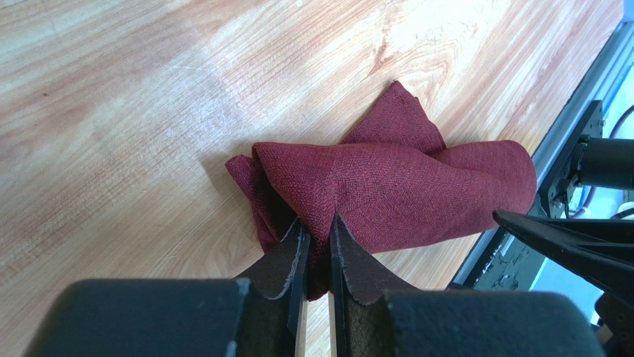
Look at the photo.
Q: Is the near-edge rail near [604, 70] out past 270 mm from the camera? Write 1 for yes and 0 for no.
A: 1
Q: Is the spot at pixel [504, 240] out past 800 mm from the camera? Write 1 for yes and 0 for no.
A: 0
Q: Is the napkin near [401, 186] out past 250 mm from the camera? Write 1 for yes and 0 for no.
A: 0
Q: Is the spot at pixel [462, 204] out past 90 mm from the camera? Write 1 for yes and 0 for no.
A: 1
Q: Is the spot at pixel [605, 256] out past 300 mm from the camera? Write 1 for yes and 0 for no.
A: 0
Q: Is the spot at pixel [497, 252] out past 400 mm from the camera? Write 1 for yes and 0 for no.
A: 0
